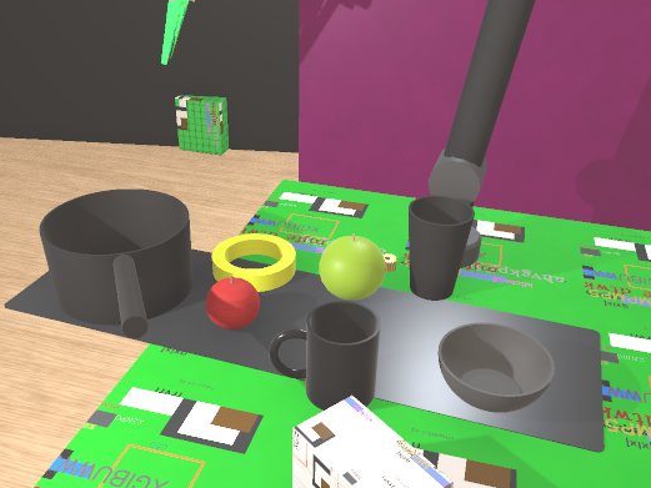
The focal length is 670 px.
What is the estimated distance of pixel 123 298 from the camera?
0.622 metres

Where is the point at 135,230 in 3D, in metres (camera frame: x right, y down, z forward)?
(-0.254, -0.018, 0.897)

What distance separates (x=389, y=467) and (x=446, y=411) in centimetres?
17.1

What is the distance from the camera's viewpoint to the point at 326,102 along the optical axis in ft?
3.886

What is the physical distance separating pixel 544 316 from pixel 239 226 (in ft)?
6.227

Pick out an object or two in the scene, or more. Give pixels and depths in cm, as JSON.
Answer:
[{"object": "bowl", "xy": [495, 366], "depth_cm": 71.4}, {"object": "pot", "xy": [119, 232], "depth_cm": 89.5}, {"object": "cup", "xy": [436, 244], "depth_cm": 78.2}]

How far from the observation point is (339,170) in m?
1.242

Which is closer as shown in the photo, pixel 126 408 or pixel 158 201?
pixel 126 408

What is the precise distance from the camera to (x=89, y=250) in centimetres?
88.2

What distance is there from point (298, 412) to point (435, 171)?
1.180ft

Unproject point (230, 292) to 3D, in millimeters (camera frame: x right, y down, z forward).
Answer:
(-106, 54, 743)

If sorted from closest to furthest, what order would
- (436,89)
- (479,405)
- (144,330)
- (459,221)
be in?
(144,330)
(479,405)
(459,221)
(436,89)

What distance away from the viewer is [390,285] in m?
0.863

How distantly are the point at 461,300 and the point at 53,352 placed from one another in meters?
1.465

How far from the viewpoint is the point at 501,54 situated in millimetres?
763

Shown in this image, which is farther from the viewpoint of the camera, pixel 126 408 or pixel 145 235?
pixel 145 235

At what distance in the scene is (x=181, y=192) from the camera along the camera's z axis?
2849mm

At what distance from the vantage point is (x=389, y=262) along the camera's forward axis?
0.884 meters
